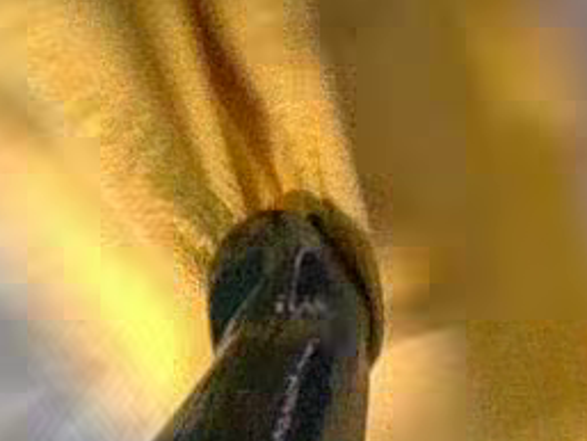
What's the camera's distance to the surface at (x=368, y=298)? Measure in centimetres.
9.8 cm
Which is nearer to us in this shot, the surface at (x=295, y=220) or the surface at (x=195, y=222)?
the surface at (x=295, y=220)
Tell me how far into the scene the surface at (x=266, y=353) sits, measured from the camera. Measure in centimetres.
7.7 cm
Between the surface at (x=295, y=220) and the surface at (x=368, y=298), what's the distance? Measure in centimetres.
1.4 cm
